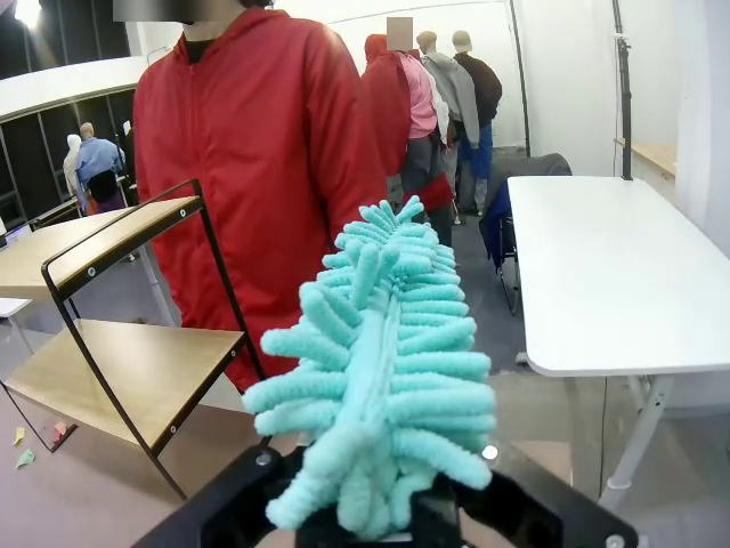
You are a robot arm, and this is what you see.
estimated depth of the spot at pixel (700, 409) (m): 1.26
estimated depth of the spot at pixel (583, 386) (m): 1.57
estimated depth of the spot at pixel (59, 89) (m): 4.50
